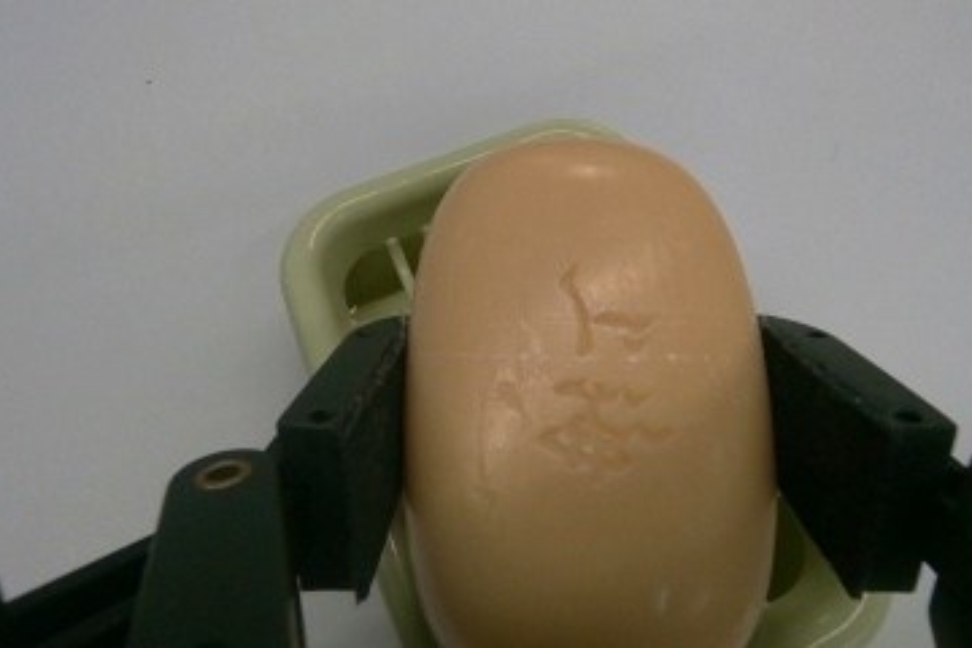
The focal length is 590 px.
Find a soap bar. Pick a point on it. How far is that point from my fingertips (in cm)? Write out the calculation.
Where the fingertips would meet: pixel (571, 363), depth ~ 11.4 cm
Soap bar: pixel (589, 465), depth ~ 7.4 cm
Ahead = object depth - fingertip depth = 7.4 - 11.4 = -4.0 cm
Right of the fingertips ~ -0.1 cm
Down from the fingertips ~ 1.0 cm
Straight-line distance = sqrt(ahead**2 + right**2 + down**2) = sqrt((-4.0)**2 + (-0.1)**2 + 1.0**2) = 4.1 cm
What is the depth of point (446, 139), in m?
0.177
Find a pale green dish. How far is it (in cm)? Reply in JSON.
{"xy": [360, 236], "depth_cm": 13.2}
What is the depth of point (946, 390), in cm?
14.7
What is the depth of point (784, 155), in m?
0.176
